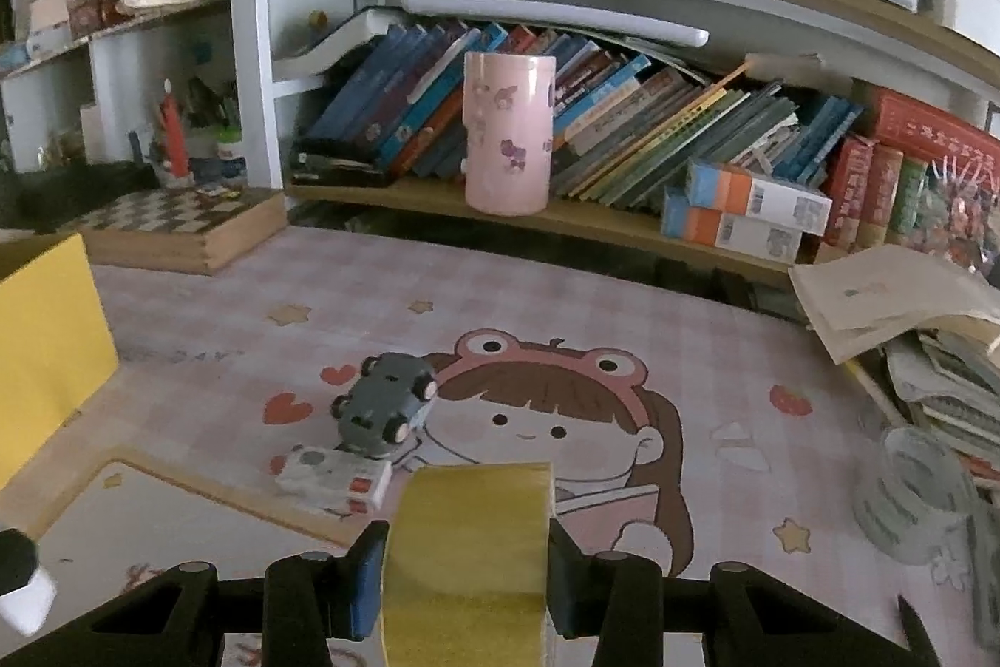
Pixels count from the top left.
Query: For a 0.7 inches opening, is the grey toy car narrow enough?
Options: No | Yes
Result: No
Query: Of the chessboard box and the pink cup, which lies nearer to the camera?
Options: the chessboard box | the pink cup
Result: the pink cup
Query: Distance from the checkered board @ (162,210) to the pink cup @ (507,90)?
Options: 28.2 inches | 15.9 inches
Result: 15.9 inches
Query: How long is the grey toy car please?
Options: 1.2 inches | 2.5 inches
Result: 2.5 inches
